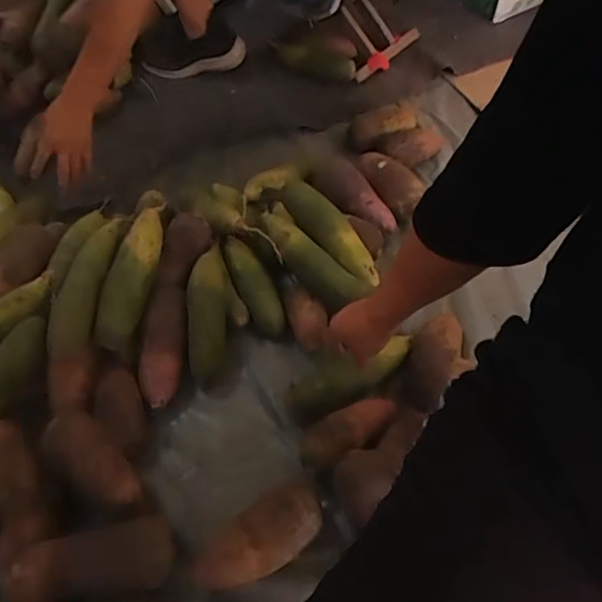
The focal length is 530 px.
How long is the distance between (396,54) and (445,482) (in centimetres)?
114.2

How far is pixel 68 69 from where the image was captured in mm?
1118

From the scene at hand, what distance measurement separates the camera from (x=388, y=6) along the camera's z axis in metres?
1.117

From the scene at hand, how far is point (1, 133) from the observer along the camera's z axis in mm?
1234

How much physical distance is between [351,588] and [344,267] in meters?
0.519

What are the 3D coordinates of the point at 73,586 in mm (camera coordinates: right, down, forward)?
(-241, 302, 557)

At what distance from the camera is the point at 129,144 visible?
3.879 feet

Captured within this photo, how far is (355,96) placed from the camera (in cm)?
122.7

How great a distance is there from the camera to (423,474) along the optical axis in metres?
0.365

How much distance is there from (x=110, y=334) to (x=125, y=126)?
0.616m

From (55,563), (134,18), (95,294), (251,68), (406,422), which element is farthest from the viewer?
(251,68)

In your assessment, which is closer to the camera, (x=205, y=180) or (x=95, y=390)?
(x=95, y=390)

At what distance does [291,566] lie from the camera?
2.014 feet

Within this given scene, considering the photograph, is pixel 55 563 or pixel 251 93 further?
pixel 251 93

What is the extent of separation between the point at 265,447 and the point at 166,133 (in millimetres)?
807

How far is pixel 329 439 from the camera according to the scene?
645mm

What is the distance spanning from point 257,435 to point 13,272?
43.4cm

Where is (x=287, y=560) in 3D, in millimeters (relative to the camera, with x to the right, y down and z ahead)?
(-16, 293, 594)

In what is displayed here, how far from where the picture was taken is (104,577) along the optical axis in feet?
1.859

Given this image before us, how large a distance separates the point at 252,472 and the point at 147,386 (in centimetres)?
19.2

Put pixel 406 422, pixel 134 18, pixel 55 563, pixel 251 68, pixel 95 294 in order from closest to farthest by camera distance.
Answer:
pixel 55 563 → pixel 406 422 → pixel 95 294 → pixel 134 18 → pixel 251 68

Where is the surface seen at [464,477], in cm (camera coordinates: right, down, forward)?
(11.3, 12.2, 36.4)

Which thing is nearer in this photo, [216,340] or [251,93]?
[216,340]
